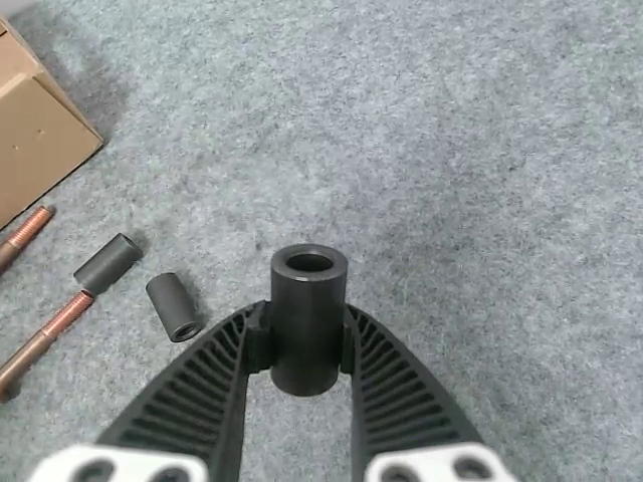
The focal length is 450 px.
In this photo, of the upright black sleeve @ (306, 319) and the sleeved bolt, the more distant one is the sleeved bolt.
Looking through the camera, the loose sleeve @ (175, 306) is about 0.235 m away.
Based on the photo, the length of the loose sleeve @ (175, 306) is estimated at 0.037 m.
